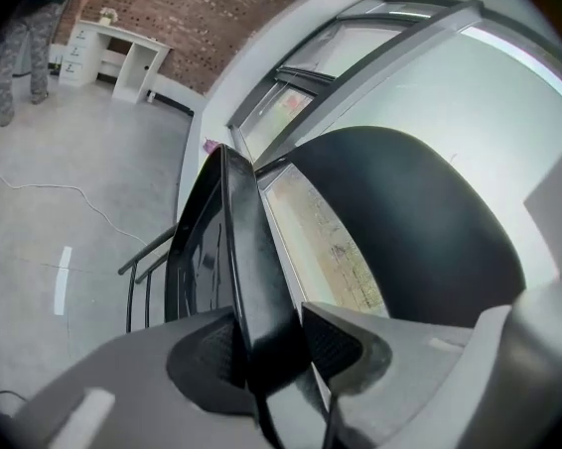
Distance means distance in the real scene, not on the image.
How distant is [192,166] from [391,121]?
0.94 meters

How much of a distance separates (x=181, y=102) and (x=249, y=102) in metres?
1.35

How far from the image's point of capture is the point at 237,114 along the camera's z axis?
3.844 feet

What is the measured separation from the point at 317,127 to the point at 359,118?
189 mm

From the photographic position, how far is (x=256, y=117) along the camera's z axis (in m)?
1.22

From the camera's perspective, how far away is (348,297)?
1.551 feet

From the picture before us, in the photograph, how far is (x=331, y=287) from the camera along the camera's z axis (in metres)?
0.52

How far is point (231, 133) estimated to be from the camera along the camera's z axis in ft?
3.91

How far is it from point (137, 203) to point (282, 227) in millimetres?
816

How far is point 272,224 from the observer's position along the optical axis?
28.02 inches

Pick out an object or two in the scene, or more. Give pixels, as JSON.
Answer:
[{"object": "seat", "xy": [245, 263]}]

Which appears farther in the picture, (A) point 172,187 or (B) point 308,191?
(A) point 172,187

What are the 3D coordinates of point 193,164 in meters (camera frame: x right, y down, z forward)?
(-0.463, -0.325, 0.697)

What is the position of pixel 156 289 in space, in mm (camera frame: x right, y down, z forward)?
(-544, 287, 507)

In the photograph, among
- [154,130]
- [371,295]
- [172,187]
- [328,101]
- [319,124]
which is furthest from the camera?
[154,130]

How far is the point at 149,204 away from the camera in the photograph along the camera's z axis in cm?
68.7

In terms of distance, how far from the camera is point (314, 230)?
62.3 centimetres

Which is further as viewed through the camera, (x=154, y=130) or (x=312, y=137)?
(x=154, y=130)
